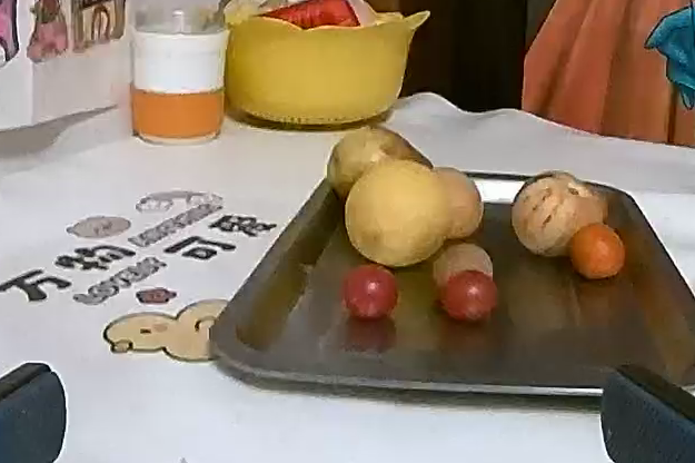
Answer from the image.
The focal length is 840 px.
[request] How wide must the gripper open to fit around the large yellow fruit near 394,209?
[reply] 5.3 cm
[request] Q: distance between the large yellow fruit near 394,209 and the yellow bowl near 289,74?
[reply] 32.5 cm
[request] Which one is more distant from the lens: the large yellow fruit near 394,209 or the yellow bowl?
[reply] the yellow bowl
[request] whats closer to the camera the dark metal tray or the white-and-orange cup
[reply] the dark metal tray
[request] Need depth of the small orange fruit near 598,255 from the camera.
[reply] 41.1 cm
